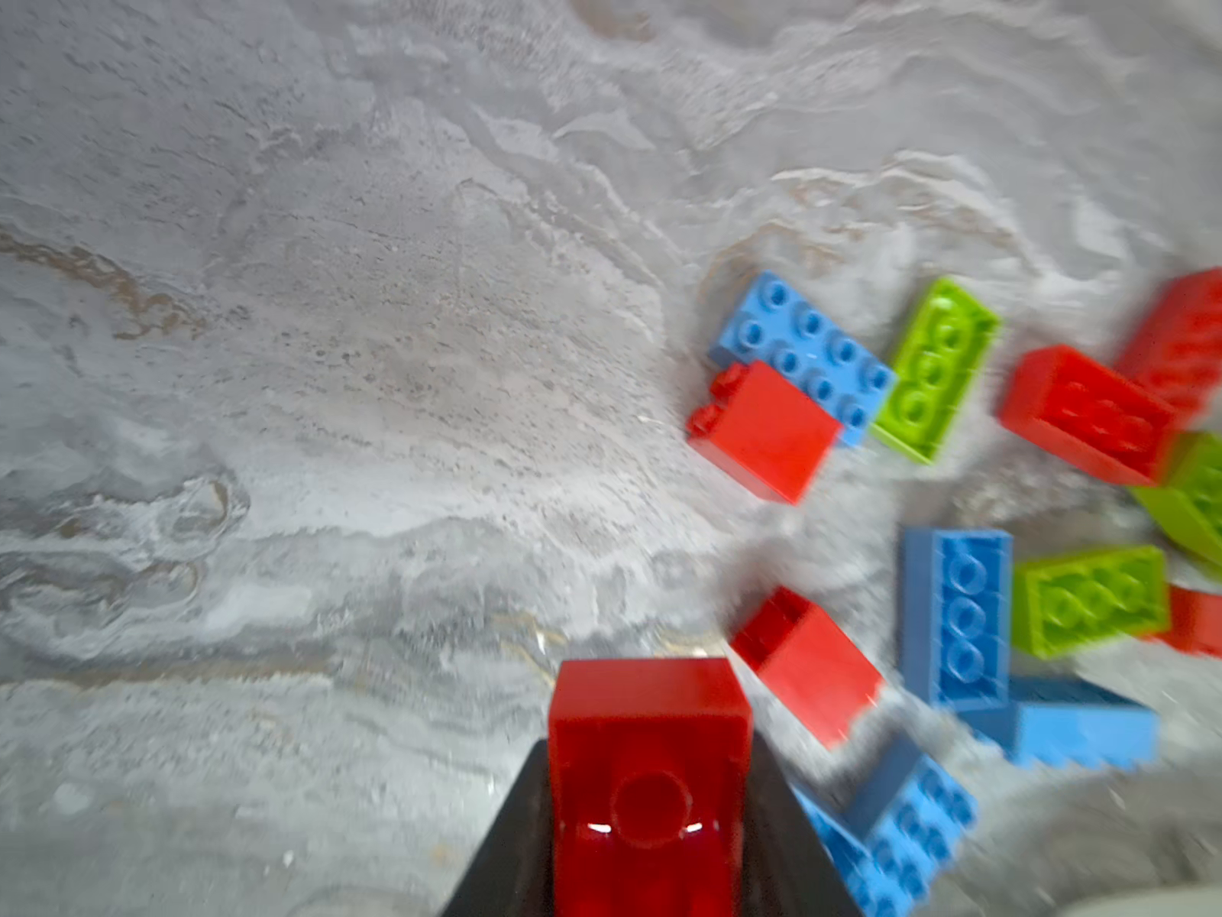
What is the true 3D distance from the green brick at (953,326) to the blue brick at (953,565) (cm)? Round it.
Roughly 9 centimeters.
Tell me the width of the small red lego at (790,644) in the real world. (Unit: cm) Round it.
Roughly 3 centimeters.
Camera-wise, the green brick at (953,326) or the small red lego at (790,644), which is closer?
The small red lego.
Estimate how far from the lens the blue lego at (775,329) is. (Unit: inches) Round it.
Roughly 7 inches.
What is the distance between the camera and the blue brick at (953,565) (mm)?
Roughly 200 millimeters.
